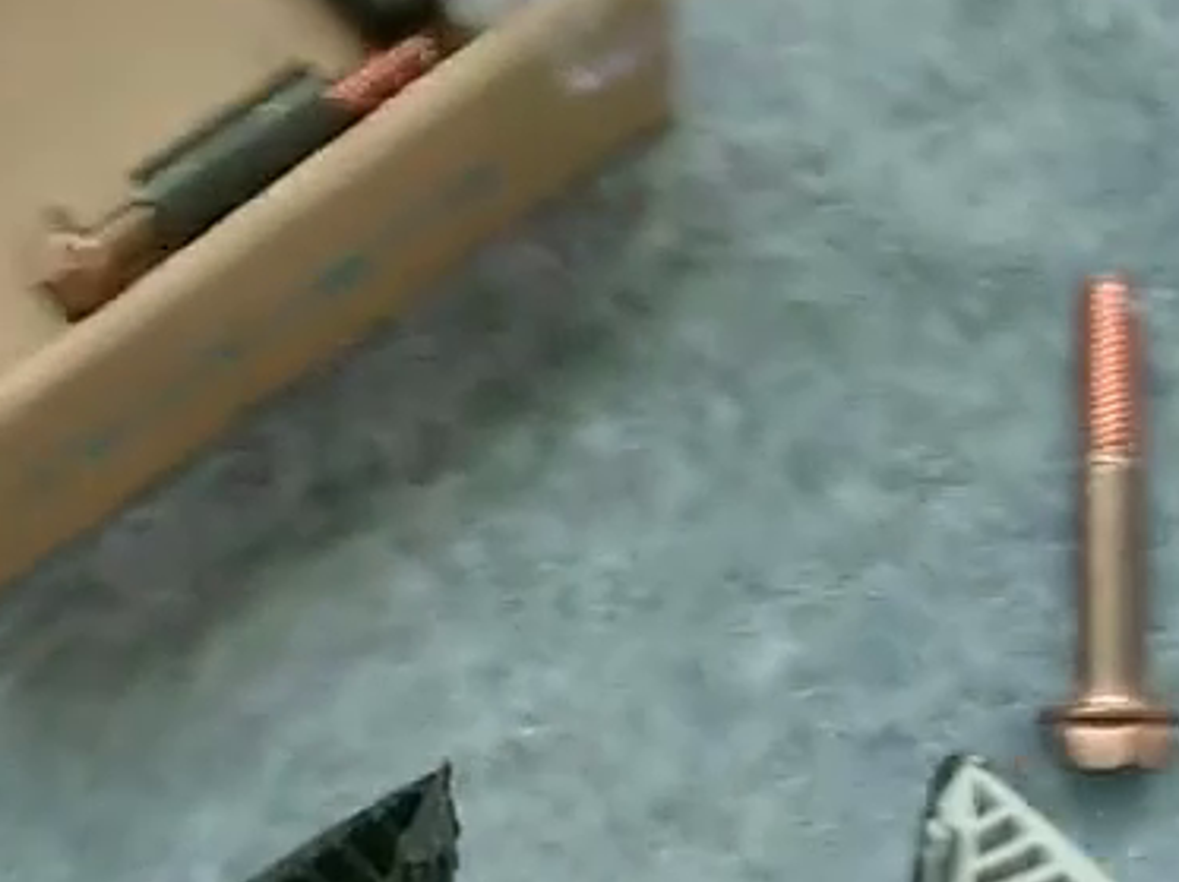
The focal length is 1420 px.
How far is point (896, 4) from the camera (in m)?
0.232
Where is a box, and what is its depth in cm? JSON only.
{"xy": [191, 352], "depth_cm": 20.3}
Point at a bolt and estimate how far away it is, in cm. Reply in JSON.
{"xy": [1107, 523], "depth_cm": 21.0}
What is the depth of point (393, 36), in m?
0.236
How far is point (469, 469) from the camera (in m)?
0.232
